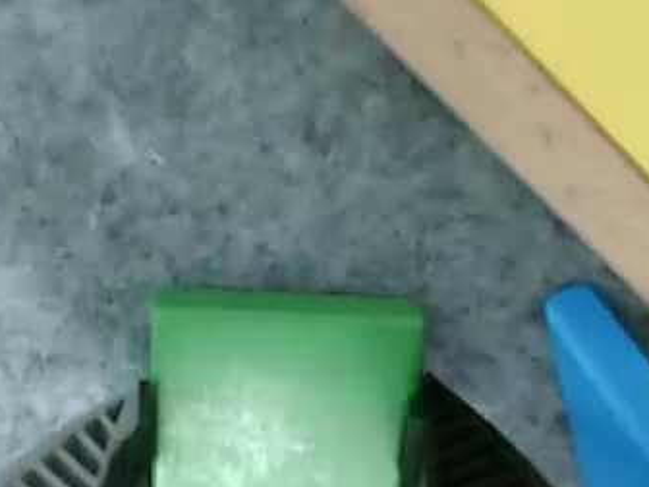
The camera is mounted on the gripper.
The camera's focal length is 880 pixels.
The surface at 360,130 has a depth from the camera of 112 mm.
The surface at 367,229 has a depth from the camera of 117 mm.
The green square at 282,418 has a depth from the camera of 114 mm.
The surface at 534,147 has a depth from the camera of 107 mm.
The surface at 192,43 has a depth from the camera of 107 mm.
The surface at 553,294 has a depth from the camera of 121 mm.
